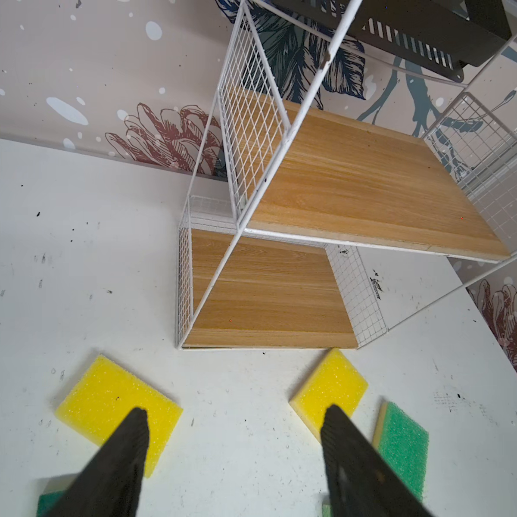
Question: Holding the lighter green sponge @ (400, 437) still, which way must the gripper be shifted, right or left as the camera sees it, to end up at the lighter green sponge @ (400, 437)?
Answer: right

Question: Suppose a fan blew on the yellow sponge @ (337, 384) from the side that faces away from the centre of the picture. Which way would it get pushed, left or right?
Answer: left

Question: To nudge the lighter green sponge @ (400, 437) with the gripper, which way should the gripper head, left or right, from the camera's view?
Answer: right

